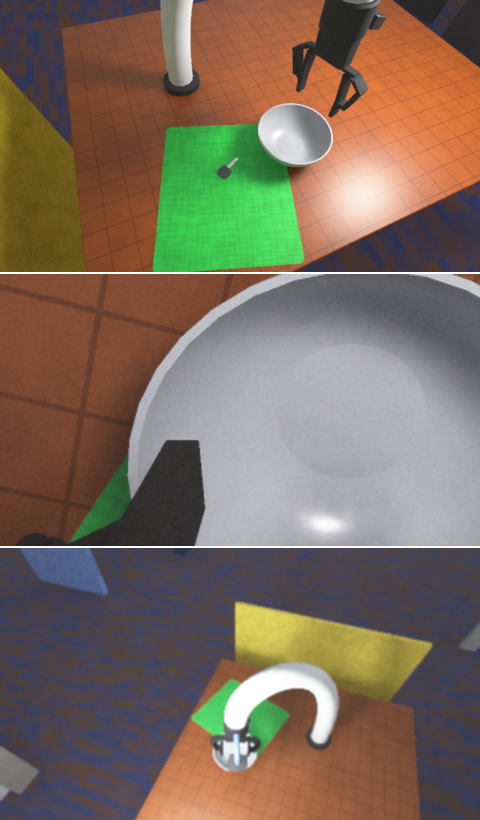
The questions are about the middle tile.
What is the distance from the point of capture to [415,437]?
26.7 cm

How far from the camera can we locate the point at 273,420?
0.885ft

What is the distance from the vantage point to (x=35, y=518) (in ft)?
1.01

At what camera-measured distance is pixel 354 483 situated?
0.916 feet

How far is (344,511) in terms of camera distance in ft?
0.92

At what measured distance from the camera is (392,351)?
25.1 centimetres

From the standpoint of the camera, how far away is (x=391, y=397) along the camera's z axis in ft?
0.85

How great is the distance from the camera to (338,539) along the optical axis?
279 millimetres

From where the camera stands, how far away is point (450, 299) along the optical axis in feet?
0.70
